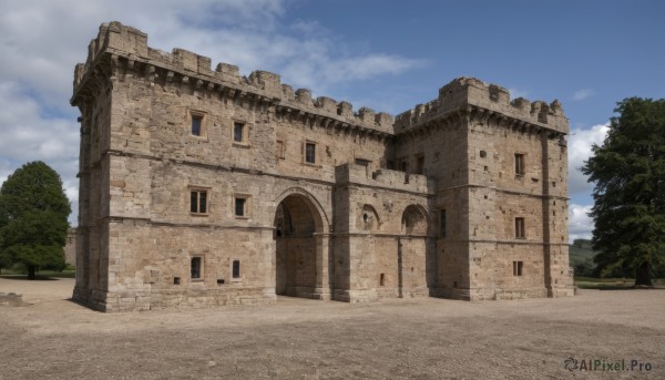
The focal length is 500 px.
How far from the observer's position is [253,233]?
21344 mm

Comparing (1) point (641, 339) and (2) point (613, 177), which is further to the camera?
(2) point (613, 177)

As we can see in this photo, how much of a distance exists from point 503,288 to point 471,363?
17.3 meters

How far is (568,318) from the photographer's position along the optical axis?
17.1 m

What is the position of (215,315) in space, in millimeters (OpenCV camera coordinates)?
(-3952, 4233, 16891)

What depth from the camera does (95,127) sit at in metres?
21.2

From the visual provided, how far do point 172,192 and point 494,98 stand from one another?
1752 cm

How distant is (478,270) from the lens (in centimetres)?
2478

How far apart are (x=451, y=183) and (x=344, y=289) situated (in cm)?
811

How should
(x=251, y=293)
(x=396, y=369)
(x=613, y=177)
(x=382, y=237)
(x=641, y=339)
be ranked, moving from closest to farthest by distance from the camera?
(x=396, y=369)
(x=641, y=339)
(x=251, y=293)
(x=382, y=237)
(x=613, y=177)

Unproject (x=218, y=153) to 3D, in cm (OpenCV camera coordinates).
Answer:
(-471, -152, 2073)

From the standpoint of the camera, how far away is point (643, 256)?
106ft

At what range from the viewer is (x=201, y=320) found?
15414 mm

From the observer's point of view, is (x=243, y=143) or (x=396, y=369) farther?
(x=243, y=143)

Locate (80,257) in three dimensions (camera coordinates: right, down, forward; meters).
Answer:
(-11.08, 2.97, 21.97)

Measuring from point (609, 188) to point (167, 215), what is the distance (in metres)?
31.1

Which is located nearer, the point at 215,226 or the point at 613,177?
the point at 215,226

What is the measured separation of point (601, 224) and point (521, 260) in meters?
12.6

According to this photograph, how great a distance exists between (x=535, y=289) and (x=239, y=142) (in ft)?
58.0

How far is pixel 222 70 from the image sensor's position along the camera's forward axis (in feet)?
69.5

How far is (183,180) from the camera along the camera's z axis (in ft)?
64.3

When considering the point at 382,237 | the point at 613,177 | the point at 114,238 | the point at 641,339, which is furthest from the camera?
the point at 613,177

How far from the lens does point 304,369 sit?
9.09 metres
